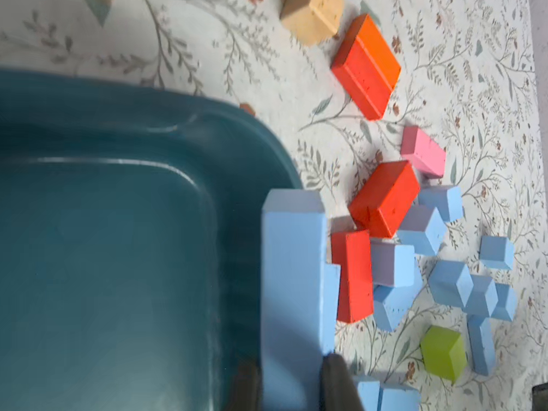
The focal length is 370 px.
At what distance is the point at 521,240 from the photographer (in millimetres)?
513

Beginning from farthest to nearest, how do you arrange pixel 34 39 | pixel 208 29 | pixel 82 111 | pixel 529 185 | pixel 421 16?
pixel 529 185 → pixel 421 16 → pixel 208 29 → pixel 34 39 → pixel 82 111

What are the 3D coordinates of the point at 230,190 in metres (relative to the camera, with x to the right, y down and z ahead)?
(-0.021, -0.008, 0.183)

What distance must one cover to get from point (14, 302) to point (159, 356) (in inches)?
2.47

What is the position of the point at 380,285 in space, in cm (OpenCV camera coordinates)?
(8.5, 5.8, 29.3)

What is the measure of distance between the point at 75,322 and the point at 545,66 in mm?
862

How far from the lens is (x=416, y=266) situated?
31.4 cm

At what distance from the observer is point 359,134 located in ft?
0.891

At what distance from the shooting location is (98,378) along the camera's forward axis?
166mm

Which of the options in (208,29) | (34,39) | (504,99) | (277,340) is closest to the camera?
(277,340)

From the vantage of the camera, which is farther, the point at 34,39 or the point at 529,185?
the point at 529,185

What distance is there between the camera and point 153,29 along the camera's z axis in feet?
0.577

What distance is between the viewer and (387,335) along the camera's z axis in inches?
12.01

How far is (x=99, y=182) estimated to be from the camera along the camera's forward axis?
6.45 inches

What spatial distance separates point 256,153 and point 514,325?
506 millimetres

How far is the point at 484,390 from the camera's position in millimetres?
421

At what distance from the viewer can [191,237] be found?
0.621 feet

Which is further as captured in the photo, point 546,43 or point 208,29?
point 546,43

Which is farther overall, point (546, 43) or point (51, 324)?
point (546, 43)

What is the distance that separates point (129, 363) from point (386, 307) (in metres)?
0.186

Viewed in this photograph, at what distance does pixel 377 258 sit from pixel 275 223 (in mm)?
219

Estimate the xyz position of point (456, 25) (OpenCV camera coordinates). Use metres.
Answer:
(0.202, -0.187, 0.373)

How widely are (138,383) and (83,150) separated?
0.099 m
